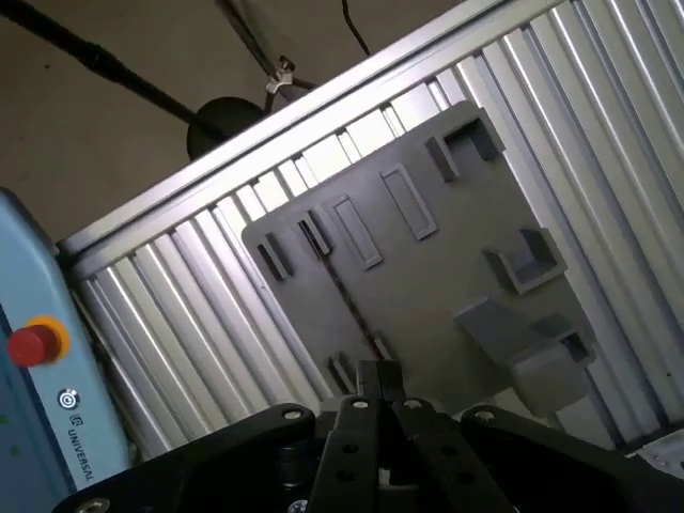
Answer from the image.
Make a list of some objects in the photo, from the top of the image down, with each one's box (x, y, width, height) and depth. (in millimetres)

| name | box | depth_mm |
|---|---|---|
| black round stand base | [186, 97, 79, 63] | 1086 |
| gray plastic block | [243, 102, 348, 311] | 330 |
| gray plastic block | [484, 228, 82, 67] | 319 |
| gray plastic block | [455, 298, 135, 119] | 198 |

